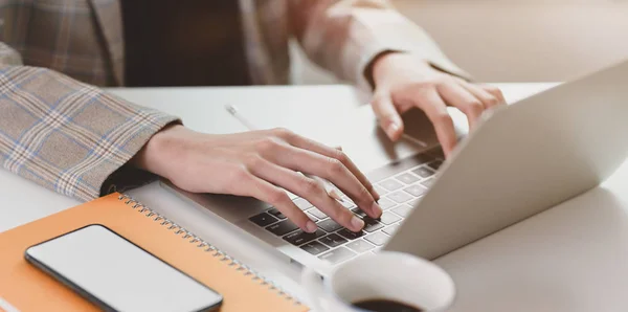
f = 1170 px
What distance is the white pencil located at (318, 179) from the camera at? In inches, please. 35.1 in.
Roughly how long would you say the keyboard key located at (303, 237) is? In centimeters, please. 2.9 cm.
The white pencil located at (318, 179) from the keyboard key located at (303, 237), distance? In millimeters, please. 79 mm.
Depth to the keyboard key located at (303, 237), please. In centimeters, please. 82.4 cm.
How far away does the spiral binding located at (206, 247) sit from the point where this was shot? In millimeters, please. 816 mm.
